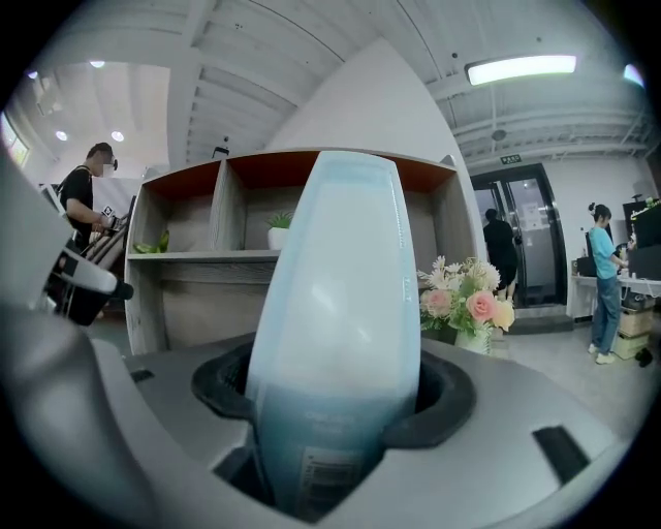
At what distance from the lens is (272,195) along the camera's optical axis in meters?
0.404

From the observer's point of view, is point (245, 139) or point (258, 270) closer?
point (258, 270)

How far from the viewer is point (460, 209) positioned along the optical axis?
316 millimetres

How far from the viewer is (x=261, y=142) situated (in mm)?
1868

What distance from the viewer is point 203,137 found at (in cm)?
150.2

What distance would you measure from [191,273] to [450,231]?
2.378ft

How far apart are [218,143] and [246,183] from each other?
8.036ft

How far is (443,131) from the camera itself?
40.9 cm

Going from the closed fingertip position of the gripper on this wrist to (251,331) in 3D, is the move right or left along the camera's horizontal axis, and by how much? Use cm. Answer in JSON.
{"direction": "left", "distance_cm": 19.8}

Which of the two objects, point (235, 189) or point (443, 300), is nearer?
point (443, 300)

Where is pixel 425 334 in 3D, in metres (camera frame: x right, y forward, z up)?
(0.268, 0.373, -0.212)

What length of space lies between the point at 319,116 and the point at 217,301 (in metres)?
1.436

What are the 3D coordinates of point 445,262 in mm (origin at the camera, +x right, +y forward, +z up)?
(328, 382, -12)

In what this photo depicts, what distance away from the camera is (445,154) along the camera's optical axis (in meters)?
0.410

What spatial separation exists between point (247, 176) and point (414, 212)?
1.560 feet

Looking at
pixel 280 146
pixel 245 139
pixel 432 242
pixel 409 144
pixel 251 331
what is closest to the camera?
pixel 251 331

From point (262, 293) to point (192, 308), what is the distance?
0.234 metres

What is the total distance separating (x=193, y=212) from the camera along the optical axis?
1.260 ft

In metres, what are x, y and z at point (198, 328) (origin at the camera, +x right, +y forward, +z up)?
(-0.379, 0.349, -0.200)

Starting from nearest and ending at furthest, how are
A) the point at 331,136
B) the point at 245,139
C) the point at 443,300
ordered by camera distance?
1. the point at 443,300
2. the point at 331,136
3. the point at 245,139

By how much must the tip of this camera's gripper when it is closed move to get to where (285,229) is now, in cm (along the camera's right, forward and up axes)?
(-8.0, 18.9, 11.0)

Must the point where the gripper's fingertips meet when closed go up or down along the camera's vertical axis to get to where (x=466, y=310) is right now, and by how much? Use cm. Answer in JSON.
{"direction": "down", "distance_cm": 2.9}

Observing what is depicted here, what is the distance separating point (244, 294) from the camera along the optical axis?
370mm

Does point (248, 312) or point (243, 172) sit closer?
point (243, 172)

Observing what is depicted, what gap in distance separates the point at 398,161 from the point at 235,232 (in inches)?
16.34

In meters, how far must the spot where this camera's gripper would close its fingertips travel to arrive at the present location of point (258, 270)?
0.308

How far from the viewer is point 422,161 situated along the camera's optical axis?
0.298 meters
